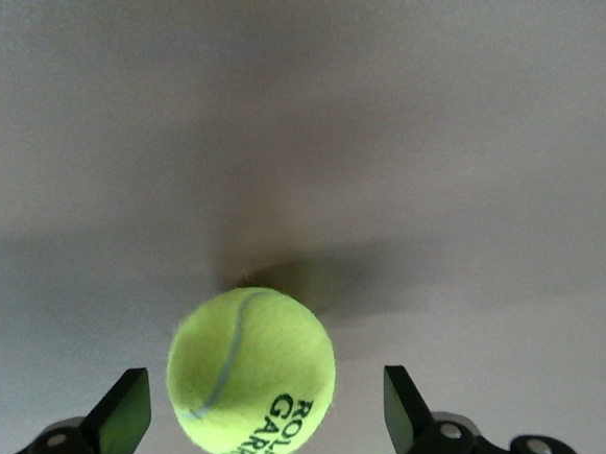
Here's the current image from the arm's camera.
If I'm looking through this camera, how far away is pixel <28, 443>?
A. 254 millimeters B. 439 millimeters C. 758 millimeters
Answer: A
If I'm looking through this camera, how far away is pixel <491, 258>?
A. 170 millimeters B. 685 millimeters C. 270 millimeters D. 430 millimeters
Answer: A
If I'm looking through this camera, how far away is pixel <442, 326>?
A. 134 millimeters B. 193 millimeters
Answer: B
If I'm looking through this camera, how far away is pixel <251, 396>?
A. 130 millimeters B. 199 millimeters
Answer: A
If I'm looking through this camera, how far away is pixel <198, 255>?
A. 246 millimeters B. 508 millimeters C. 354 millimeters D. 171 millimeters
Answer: D
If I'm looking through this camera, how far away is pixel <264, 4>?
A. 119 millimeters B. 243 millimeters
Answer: A
